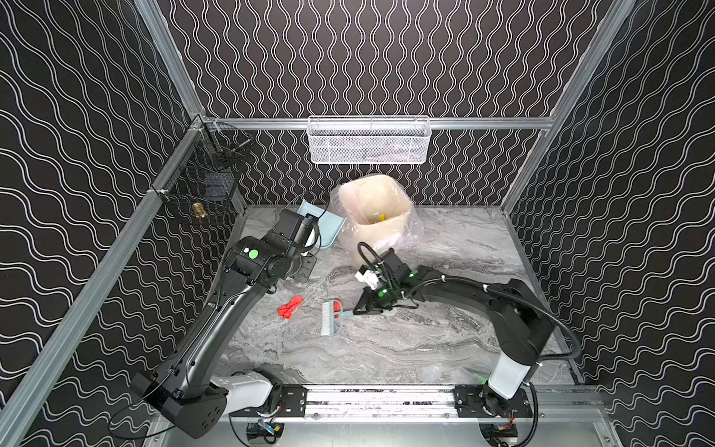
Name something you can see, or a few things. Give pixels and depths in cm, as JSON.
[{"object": "black wire side basket", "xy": [203, 183], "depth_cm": 93.2}, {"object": "brass object in basket", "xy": [199, 209], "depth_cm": 83.2}]
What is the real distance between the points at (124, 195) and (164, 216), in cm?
14.9
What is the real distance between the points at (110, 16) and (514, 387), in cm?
119.6
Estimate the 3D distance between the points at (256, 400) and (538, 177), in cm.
117.0
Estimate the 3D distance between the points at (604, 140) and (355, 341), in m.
0.910
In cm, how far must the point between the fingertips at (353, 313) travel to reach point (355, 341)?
10.3
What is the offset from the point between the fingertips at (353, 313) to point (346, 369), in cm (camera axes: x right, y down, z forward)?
-2.1, 16.1, -1.3
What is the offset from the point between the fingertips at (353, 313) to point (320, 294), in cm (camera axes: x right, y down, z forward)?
-12.0, -2.9, 13.9
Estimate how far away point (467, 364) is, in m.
0.830
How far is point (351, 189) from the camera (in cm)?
93.4
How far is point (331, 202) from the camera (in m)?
0.908
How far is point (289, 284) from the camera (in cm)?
99.6
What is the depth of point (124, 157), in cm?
65.4
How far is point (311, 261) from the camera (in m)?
0.624
